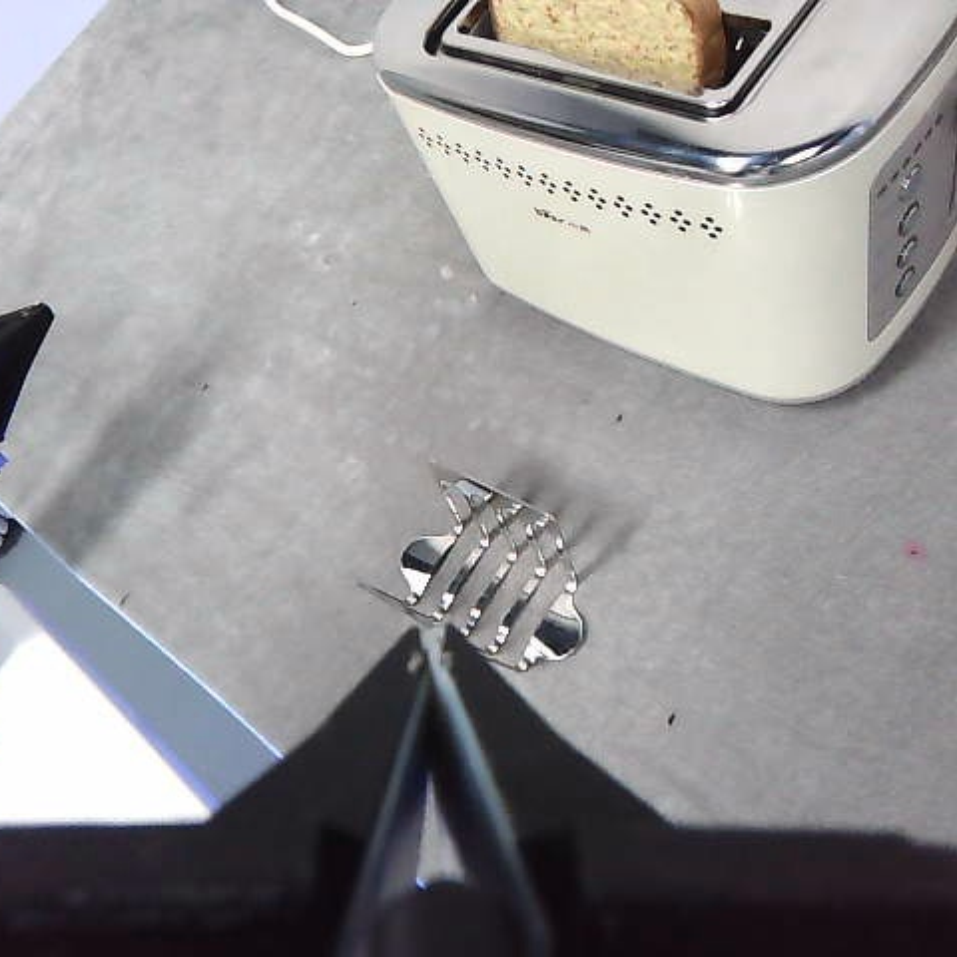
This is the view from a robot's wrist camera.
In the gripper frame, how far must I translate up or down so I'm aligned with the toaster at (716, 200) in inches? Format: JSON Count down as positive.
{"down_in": -2}
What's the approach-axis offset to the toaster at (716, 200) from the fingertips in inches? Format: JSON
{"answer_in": 9}
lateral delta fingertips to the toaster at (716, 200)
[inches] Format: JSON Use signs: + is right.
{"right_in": 4}
